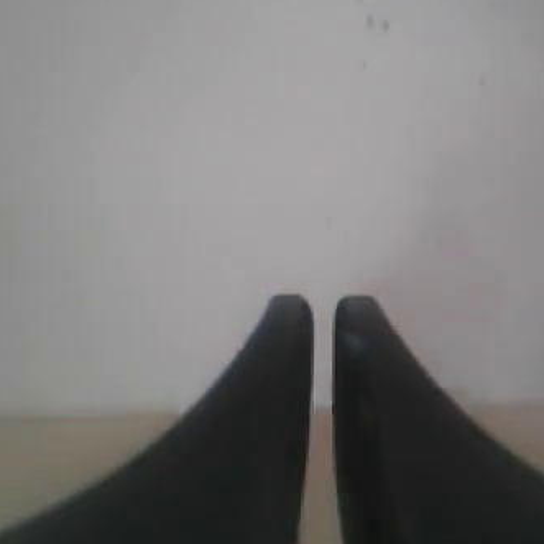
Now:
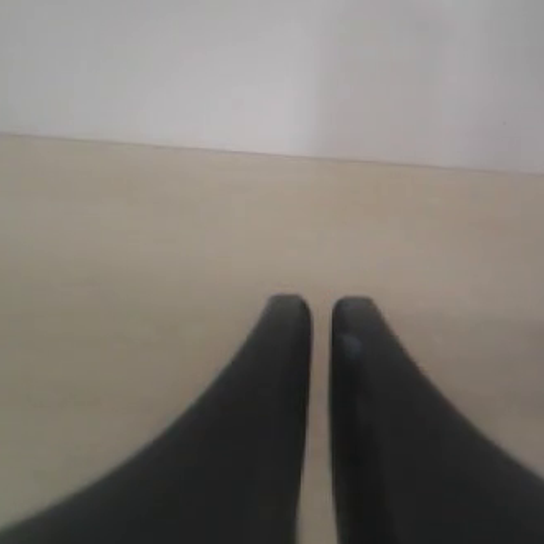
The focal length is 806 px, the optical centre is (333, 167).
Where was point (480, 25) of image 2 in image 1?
[520, 298]
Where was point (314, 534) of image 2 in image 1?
out of view
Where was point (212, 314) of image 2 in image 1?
out of view
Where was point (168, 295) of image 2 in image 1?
out of view
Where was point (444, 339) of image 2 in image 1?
out of view
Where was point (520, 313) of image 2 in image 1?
out of view
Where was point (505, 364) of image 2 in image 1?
out of view
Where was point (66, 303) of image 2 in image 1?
out of view
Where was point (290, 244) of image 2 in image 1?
out of view
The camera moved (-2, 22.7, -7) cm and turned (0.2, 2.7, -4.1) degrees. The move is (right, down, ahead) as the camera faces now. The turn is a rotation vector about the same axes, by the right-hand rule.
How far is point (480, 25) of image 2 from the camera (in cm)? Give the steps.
In image 1: (520, 298)
Lens distortion: small
Corrected for the turn = (520, 298) rotated by (-0.2, -2.7, 4.1) degrees = (471, 311)
Disparity in y = 311 − 25 = 286 px
Pixels from centre = 311 − 167 = 144 px
Depth = (focal length × move down − pixels from centre × move ahead) ÷ disparity = (806 × 22.7 − 144 × (-7)) ÷ 286 = (18296.2 − (-1008)) ÷ 286 = 19304.2 ÷ 286 = 67.5 cm
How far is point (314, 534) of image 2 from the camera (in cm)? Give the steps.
In image 1: out of view, so can't triangulate
Depth by eye ≈ 34.9 cm
